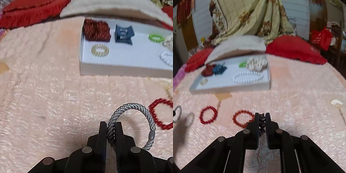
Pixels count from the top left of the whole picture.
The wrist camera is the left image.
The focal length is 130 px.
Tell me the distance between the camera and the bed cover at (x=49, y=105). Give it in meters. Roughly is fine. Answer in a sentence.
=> The estimated depth of the bed cover at (x=49, y=105) from the camera is 0.20 meters.
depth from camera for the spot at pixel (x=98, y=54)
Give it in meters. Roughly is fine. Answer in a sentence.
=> The z-distance from the camera to the spot at pixel (x=98, y=54) is 0.28 meters.
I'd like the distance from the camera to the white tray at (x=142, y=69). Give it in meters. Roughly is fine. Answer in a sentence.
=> From where the picture was taken, the white tray at (x=142, y=69) is about 0.23 meters away.
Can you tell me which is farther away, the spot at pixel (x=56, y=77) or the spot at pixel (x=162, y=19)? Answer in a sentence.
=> Depth comparison of the spot at pixel (x=56, y=77) and the spot at pixel (x=162, y=19): the farther is the spot at pixel (x=162, y=19).
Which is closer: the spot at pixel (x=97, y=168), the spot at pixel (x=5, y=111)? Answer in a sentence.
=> When the spot at pixel (x=97, y=168) and the spot at pixel (x=5, y=111) are compared by distance to the camera, the closer is the spot at pixel (x=97, y=168).
